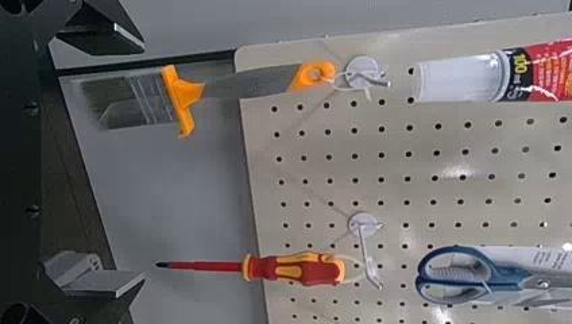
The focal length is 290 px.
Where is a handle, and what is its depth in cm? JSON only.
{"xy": [308, 267], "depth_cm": 27.3}
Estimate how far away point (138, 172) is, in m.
0.411
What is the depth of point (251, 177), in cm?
35.6
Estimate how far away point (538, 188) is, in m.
0.309
